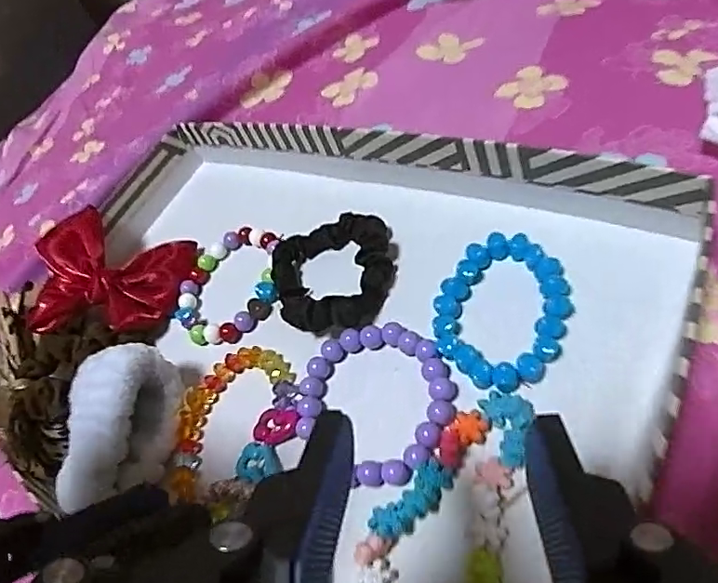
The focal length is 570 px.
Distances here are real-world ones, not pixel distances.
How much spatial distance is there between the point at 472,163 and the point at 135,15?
0.700 metres

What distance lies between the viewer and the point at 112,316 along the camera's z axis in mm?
281

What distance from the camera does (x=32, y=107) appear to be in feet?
3.960

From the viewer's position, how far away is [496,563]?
16.2cm

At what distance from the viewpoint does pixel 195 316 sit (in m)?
0.285

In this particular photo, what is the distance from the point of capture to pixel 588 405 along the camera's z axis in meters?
0.182

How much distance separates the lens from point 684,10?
0.299 m

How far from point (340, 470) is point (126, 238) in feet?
0.965

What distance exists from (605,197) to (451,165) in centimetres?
7.2

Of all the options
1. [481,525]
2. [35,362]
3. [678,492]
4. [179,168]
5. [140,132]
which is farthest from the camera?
[140,132]

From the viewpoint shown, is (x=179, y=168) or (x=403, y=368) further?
(x=179, y=168)

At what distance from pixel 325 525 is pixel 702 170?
0.748 feet

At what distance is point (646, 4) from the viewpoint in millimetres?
318

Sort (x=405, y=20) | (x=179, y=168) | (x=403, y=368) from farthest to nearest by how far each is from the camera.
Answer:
(x=405, y=20) → (x=179, y=168) → (x=403, y=368)

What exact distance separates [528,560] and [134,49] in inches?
27.43

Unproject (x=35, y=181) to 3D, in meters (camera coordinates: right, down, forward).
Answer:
(-0.352, -0.114, 0.537)

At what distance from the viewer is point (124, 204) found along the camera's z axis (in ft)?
1.138

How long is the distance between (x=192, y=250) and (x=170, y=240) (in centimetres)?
4.1

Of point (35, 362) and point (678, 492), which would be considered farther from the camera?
point (35, 362)

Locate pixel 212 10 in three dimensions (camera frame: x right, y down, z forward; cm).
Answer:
(-19.3, -34.8, 63.8)

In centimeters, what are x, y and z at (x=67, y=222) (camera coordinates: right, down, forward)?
(-18.0, -4.1, 31.6)

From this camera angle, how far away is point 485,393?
0.202m

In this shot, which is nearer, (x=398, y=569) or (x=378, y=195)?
(x=398, y=569)
